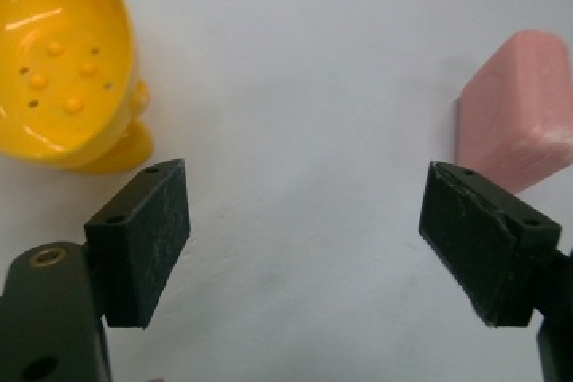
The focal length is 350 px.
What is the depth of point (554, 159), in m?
0.145
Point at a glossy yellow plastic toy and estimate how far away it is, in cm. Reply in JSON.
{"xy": [48, 97], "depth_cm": 15.3}
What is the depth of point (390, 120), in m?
0.203
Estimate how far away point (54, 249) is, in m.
0.073
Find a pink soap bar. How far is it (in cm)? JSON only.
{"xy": [521, 136], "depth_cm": 14.6}
